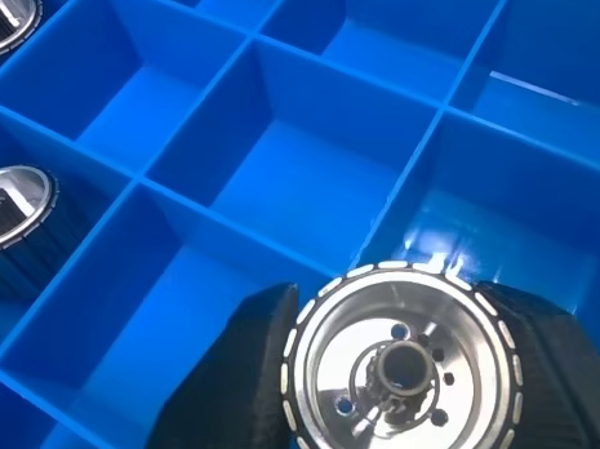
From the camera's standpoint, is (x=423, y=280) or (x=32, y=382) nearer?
(x=423, y=280)

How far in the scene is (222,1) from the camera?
194 mm

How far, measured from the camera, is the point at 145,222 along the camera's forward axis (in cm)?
13.1

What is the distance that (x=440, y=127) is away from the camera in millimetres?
124

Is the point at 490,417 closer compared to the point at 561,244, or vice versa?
the point at 490,417

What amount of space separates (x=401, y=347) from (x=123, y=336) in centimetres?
8.7

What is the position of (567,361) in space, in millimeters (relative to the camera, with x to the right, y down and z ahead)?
(39, 20, 70)

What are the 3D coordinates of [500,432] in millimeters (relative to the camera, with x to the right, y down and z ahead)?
(31, 32, 75)

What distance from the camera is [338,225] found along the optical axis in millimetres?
146

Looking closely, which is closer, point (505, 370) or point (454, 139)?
point (505, 370)

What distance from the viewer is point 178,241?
5.69 inches

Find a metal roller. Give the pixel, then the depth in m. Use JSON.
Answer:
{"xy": [401, 382], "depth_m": 0.079}

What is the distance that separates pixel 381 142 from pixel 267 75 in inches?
1.50

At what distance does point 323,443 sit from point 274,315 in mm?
23

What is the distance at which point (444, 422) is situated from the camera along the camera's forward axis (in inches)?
3.03

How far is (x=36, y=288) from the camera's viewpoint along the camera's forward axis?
0.14 metres

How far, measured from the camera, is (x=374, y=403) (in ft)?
0.26

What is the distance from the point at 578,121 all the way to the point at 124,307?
142mm
